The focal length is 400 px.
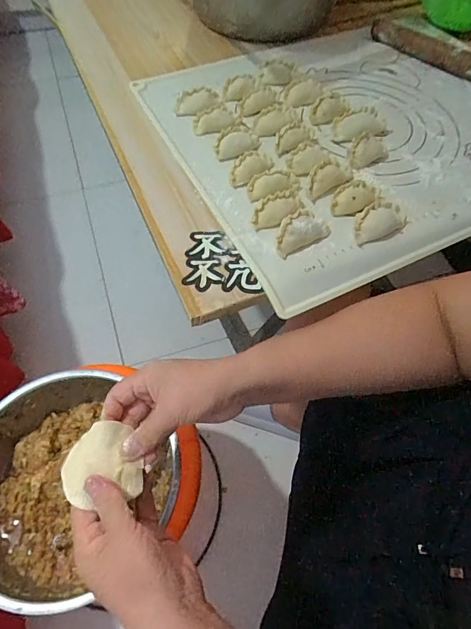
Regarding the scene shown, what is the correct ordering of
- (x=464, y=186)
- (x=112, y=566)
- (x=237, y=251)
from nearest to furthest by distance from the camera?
(x=112, y=566), (x=237, y=251), (x=464, y=186)

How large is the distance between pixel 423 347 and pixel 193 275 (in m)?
0.212

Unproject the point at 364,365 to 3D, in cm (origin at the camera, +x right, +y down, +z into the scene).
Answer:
(11.2, 4.5, 34.9)

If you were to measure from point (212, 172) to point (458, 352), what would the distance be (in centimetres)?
30.2

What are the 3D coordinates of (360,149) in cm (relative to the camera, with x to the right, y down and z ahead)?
(14.0, -18.4, 44.8)

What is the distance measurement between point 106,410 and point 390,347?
0.248m

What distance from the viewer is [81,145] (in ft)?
4.078

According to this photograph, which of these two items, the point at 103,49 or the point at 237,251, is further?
the point at 103,49

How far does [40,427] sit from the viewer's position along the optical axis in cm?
48.4

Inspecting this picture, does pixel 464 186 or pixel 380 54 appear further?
pixel 380 54

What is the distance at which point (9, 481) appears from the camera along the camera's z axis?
0.457 metres

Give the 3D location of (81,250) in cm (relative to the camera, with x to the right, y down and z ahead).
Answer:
(-44.4, -18.4, 116.0)

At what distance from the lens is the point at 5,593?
1.202 feet

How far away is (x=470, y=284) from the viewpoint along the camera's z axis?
1.117ft

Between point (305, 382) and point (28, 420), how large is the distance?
13.71 inches

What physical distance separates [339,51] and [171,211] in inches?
15.37

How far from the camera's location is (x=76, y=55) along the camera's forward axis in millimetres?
562

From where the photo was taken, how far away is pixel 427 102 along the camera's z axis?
0.528 meters

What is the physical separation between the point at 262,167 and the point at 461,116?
27.9cm

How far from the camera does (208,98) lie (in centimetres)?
49.2

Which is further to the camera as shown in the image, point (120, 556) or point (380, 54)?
point (380, 54)

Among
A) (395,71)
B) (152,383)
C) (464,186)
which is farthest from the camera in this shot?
(395,71)

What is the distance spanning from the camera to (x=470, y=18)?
60.9cm
